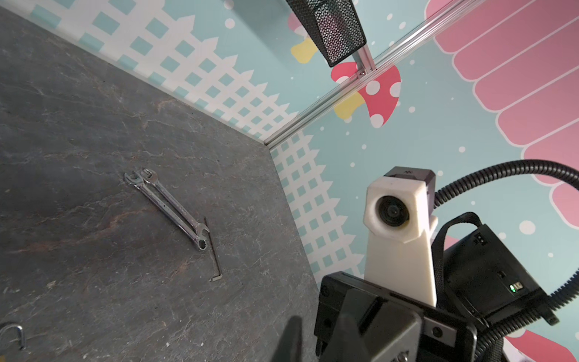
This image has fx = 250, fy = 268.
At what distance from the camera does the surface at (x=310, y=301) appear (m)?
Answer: 0.662 meters
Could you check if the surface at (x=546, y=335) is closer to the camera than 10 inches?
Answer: no
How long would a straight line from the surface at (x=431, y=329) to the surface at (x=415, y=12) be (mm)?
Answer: 804 millimeters
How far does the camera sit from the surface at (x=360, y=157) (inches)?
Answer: 30.5 inches
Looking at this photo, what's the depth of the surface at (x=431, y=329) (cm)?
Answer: 13.9 centimeters
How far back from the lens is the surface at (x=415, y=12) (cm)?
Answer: 67.8 centimeters
